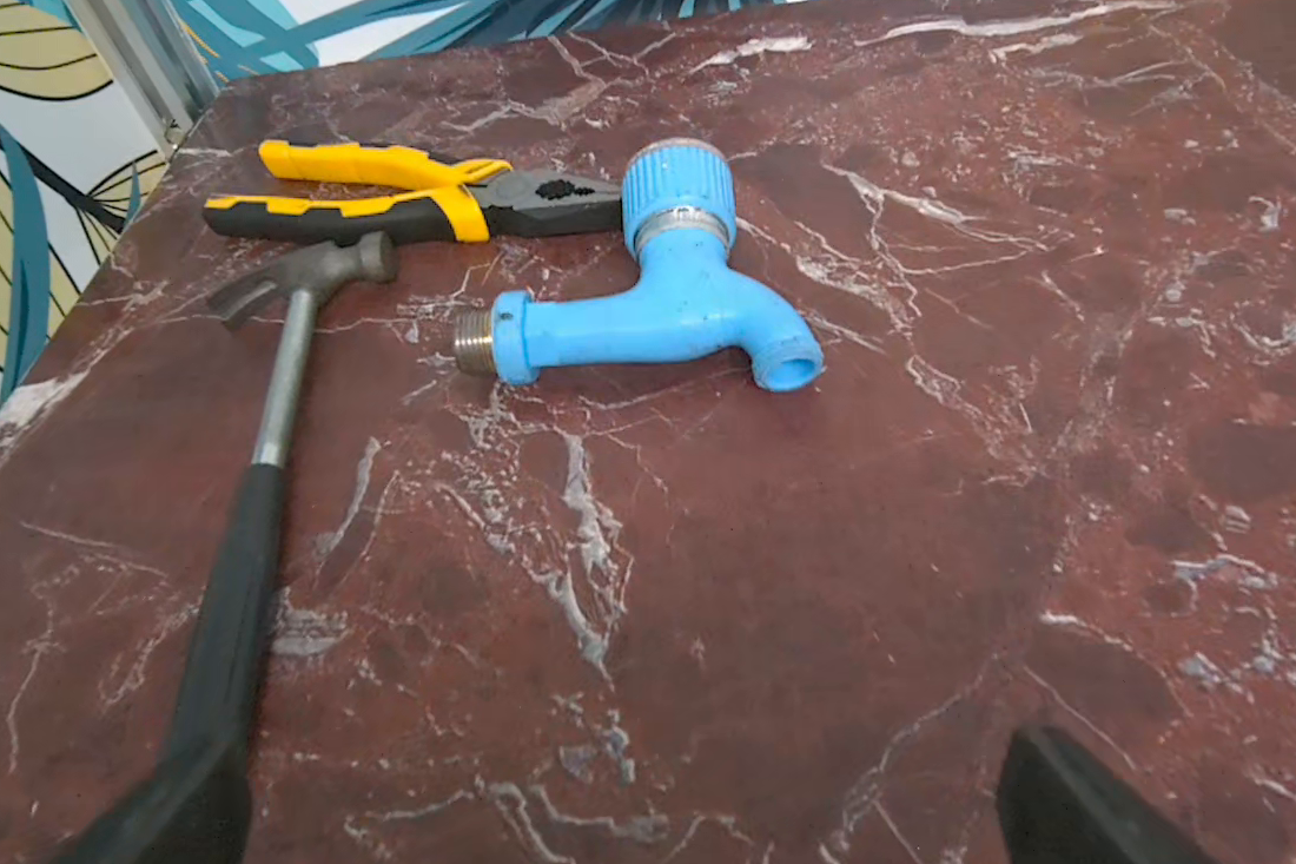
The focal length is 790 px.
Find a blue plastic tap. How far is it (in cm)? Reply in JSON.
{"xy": [698, 309], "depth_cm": 23.3}
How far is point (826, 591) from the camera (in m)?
0.20
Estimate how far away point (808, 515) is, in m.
0.21
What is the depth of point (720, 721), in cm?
17.9
